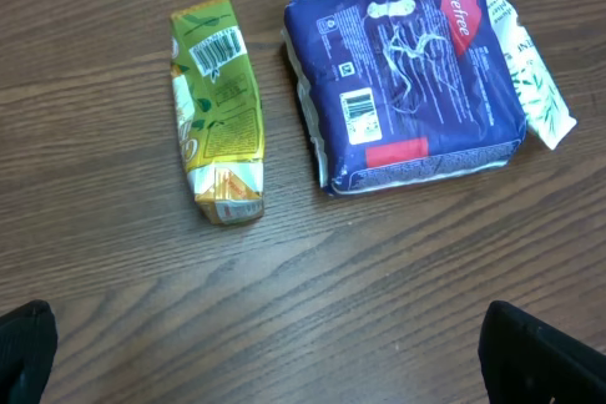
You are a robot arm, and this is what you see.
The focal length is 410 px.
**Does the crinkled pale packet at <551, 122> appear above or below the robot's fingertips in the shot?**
Above

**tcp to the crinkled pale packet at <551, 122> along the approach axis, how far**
Approximately 18.8cm

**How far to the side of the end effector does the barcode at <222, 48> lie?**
Left: 2.3cm

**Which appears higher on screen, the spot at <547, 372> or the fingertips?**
The fingertips

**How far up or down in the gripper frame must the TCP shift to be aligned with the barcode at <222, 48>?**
Up: 3.6cm

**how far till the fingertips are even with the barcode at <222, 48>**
Approximately 18.2cm

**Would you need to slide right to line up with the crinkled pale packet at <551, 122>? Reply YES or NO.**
YES

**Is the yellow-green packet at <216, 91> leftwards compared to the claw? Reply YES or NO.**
YES

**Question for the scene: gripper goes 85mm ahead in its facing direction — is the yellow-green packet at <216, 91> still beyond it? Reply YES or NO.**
YES

